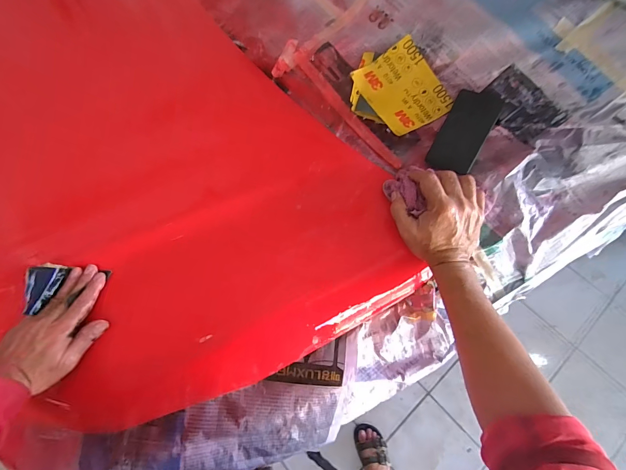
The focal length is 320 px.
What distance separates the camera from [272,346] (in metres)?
0.47

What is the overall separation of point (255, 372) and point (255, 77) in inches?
19.88

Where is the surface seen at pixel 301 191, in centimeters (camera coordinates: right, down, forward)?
(-1.8, -6.7, 49.5)

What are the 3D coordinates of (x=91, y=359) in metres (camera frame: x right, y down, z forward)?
(-0.315, 0.177, 0.456)

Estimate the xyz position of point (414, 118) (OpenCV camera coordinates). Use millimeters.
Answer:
(162, -185, 508)

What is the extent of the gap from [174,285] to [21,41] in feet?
2.43

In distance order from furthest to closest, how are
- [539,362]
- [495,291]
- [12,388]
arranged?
[539,362] > [495,291] > [12,388]

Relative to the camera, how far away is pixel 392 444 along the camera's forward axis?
48.15 inches

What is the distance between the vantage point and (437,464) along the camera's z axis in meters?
1.19

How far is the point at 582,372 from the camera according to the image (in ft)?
4.26

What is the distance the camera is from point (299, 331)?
1.540 ft

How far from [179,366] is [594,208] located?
2.161 feet

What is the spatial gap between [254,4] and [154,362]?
0.66 meters

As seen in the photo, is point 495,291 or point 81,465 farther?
point 495,291

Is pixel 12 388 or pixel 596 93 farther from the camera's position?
pixel 596 93

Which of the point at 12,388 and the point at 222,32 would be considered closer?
the point at 12,388

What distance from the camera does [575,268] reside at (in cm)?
141.2

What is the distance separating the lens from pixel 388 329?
491mm

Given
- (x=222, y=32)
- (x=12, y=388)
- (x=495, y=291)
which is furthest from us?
(x=222, y=32)

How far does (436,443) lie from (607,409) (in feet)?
2.28

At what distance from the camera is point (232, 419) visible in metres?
0.46

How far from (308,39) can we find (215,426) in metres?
0.64

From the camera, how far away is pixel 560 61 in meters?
0.46
